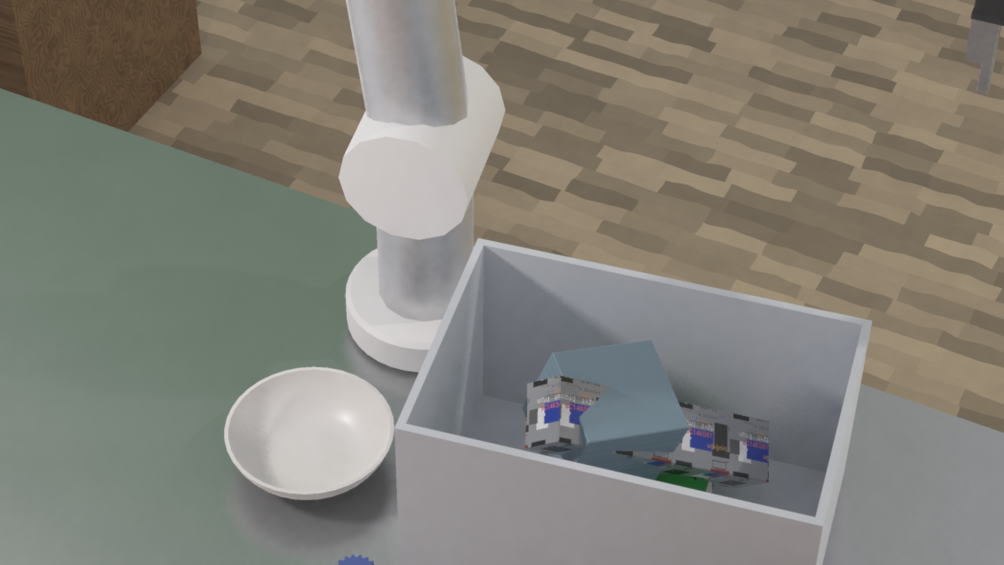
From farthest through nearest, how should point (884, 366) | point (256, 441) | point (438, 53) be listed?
point (884, 366) > point (256, 441) > point (438, 53)

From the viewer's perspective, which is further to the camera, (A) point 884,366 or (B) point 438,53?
(A) point 884,366

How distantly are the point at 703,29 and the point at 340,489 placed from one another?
194.1cm

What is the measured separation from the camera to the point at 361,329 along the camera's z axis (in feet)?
5.757

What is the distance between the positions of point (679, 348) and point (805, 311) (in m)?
0.111

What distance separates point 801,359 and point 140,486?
51.8 cm

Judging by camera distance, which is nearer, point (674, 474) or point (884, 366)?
point (674, 474)

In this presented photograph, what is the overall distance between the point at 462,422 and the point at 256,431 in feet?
0.534

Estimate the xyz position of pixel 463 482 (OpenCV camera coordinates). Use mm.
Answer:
(-27, 140, 1509)

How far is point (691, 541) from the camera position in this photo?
1.482 m

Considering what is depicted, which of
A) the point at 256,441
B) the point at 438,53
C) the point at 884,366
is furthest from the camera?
the point at 884,366

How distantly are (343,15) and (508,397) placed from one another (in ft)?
5.944

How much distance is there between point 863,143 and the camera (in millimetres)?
3236

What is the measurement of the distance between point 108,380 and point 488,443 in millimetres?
412

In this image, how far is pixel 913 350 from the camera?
2.931 meters

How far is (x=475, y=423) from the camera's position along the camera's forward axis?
171.7 centimetres

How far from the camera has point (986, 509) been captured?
5.455 ft

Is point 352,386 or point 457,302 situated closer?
point 457,302

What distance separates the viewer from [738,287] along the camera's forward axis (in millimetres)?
3014

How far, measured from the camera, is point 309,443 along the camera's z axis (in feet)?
5.572

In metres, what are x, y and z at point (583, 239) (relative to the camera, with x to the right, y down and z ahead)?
(0.117, -0.061, 3.081)

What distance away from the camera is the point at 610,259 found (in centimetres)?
305.2

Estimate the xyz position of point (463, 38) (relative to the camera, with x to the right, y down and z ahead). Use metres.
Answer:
(-0.060, -0.385, 3.407)
